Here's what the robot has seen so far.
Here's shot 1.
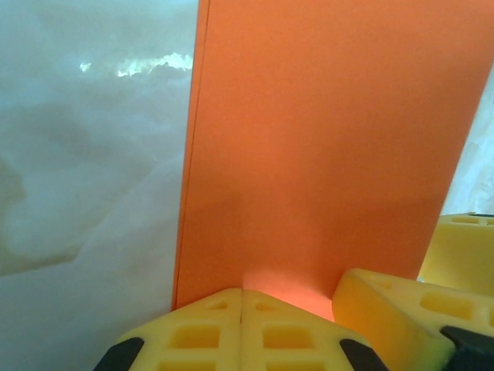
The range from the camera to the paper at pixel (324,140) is 8.3 centimetres.
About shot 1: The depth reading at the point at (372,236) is 10.0 centimetres.
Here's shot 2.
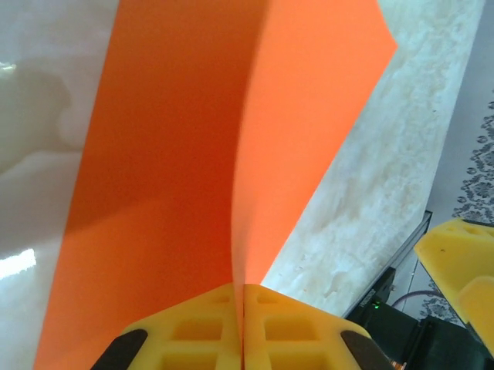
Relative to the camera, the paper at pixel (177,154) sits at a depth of 11.2 centimetres.
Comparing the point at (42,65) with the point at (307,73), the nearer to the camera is the point at (42,65).
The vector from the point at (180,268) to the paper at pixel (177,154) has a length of 4.8 centimetres.
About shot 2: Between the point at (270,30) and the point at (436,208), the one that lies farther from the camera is the point at (436,208).
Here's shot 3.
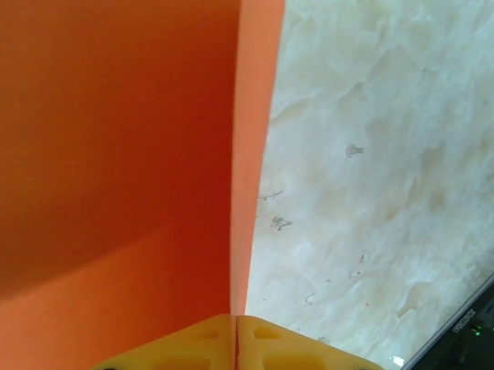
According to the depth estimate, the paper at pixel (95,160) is 10.0 centimetres from the camera.
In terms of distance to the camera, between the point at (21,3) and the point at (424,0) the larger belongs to the point at (424,0).
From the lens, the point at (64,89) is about 9.0 centimetres away.
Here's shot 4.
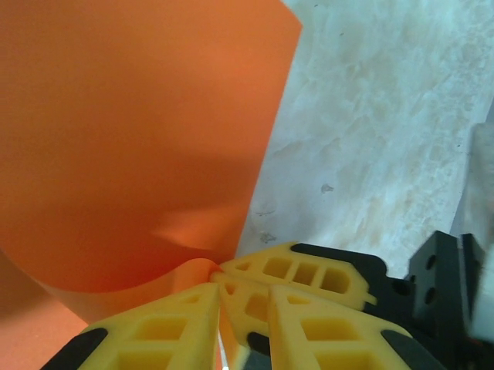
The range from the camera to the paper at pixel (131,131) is 9.4 centimetres.
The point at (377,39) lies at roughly 17.6 centimetres from the camera.
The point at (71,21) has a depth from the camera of 7.5 centimetres.
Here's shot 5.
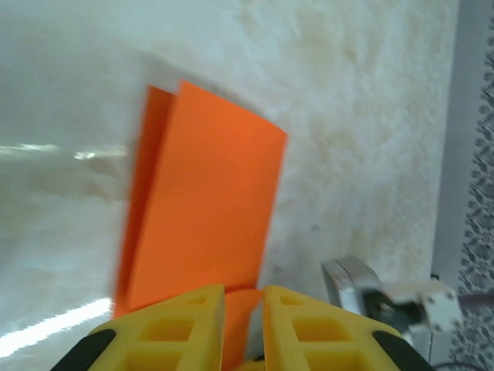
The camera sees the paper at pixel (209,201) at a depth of 15.5 centimetres.
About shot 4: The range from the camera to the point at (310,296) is 8.0 centimetres.
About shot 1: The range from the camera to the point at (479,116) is 16.4 centimetres.
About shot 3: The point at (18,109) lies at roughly 8.5 centimetres from the camera.
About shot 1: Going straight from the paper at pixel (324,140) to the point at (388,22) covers 3.1 centimetres.
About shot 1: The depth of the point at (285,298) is 9.7 centimetres.
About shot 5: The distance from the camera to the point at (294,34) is 20.1 centimetres.
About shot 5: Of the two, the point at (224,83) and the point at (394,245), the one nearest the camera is the point at (224,83).
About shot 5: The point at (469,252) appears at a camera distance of 59.7 centimetres.
